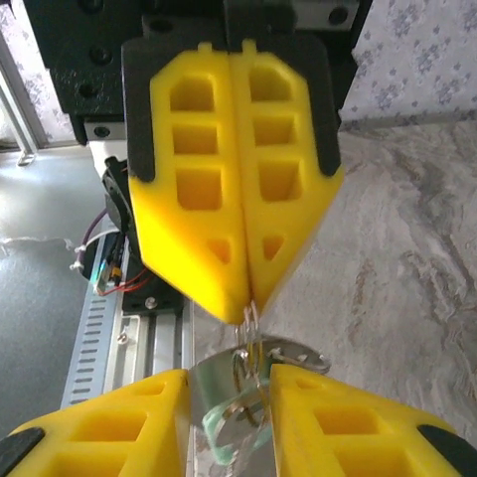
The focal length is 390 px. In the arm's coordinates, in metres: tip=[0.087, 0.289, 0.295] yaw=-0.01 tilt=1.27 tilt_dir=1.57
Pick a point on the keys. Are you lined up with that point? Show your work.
Keys: at (227, 425)
Where the gripper would land, going straight down: (230, 385)
Offset right in the picture ≈ -0.002 m
Offset up in the picture ≈ -0.006 m
Picture right, in the arm's axes = (cos(yaw), sin(yaw)) = (cos(-0.01), sin(-0.01)) = (1.000, -0.010)
Picture up, in the arm's axes = (-sin(yaw), cos(yaw)) = (0.010, 1.000)
Move = offset right × picture right + offset up × picture up = -0.002 × (1.000, -0.010) + (-0.006) × (0.010, 1.000) = (-0.002, -0.006) m
New position = tip + move = (0.087, 0.289) + (-0.002, -0.006) = (0.085, 0.283) m
Distance to move = √((-0.002)² + (-0.006)²) = 0.006 m
Lined up (within 0.02 m)? 0.006 < 0.02, so yes
